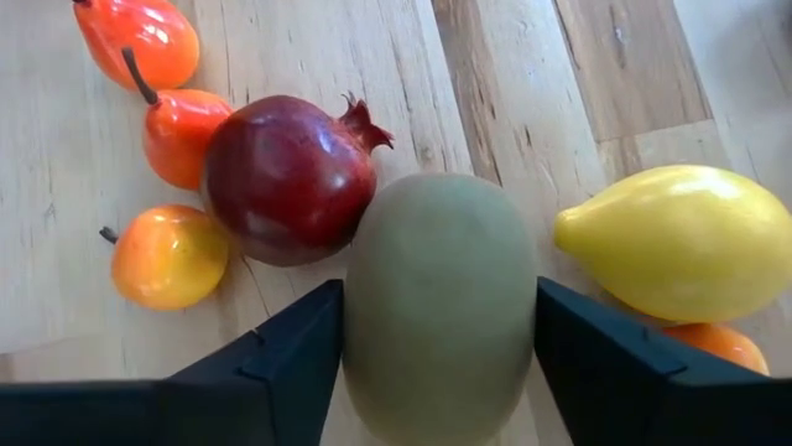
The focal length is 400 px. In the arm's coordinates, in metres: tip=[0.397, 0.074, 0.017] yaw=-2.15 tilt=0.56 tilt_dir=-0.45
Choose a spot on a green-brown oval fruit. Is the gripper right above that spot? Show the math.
Green-brown oval fruit: pixel (441, 297)
Going straight down, the gripper lands at: (442, 291)
Error right in the picture ≈ -0.001 m
Error up in the picture ≈ -0.002 m
Picture right, in the arm's axes = (cos(yaw), sin(yaw)) = (cos(-2.15), sin(-2.15)) = (-0.547, -0.837)
Picture up, in the arm's axes = (-sin(yaw), cos(yaw)) = (0.837, -0.547)
Move = error right × picture right + error up × picture up = -0.001 × (-0.547, -0.837) + (-0.002) × (0.837, -0.547) = (-0.001, 0.002) m
Target = tip + move = (0.397, 0.074) + (-0.001, 0.002) = (0.396, 0.076) m
Distance to move = √((-0.001)² + 0.002²) = 0.002 m
Lined up (within 0.02 m)? 0.002 < 0.02, so yes
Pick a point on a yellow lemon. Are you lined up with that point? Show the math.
Yellow lemon: pixel (687, 242)
Going straight down, the gripper lands at: (442, 291)
Error right in the picture ≈ 0.063 m
Error up in the picture ≈ 0.013 m
Picture right, in the arm's axes = (cos(yaw), sin(yaw)) = (cos(-2.15), sin(-2.15)) = (-0.547, -0.837)
Picture up, in the arm's axes = (-sin(yaw), cos(yaw)) = (0.837, -0.547)
Move = error right × picture right + error up × picture up = 0.063 × (-0.547, -0.837) + 0.013 × (0.837, -0.547) = (-0.024, -0.060) m
Target = tip + move = (0.397, 0.074) + (-0.024, -0.060) = (0.373, 0.014) m
Distance to move = √((-0.024)² + (-0.060)²) = 0.065 m
Lined up (within 0.02 m)? 0.065 ≥ 0.02, so no
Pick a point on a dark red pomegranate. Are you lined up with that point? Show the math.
Dark red pomegranate: pixel (287, 180)
Going straight down, the gripper lands at: (442, 291)
Error right in the picture ≈ -0.038 m
Error up in the picture ≈ 0.028 m
Picture right, in the arm's axes = (cos(yaw), sin(yaw)) = (cos(-2.15), sin(-2.15)) = (-0.547, -0.837)
Picture up, in the arm's axes = (-sin(yaw), cos(yaw)) = (0.837, -0.547)
Move = error right × picture right + error up × picture up = -0.038 × (-0.547, -0.837) + 0.028 × (0.837, -0.547) = (0.044, 0.016) m
Target = tip + move = (0.397, 0.074) + (0.044, 0.016) = (0.441, 0.090) m
Distance to move = √(0.044² + 0.016²) = 0.047 m
Lined up (within 0.02 m)? 0.047 ≥ 0.02, so no
